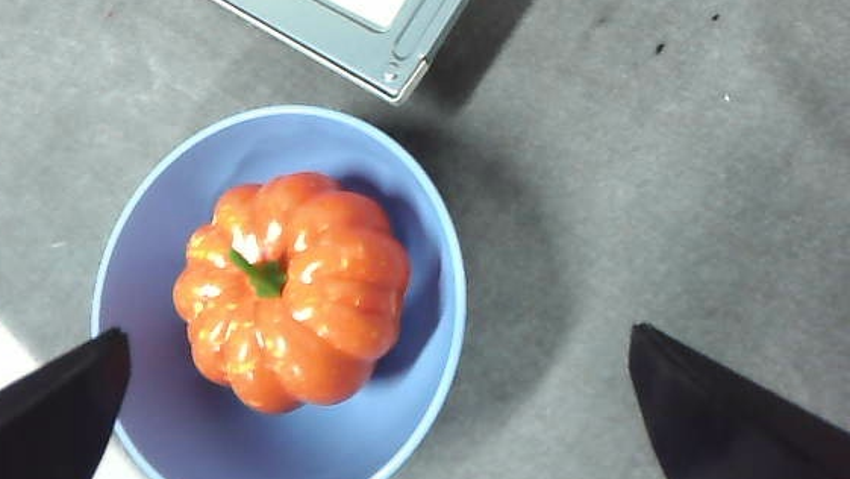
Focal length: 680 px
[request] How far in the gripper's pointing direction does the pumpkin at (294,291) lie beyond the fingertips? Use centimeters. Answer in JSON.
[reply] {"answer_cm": 8.5}
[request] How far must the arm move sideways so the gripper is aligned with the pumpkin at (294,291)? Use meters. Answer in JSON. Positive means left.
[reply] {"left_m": 0.027}
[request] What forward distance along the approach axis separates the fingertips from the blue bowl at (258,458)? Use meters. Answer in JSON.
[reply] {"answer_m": 0.087}
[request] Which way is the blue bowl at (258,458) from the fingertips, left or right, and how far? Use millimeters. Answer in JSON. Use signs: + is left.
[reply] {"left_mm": 43}
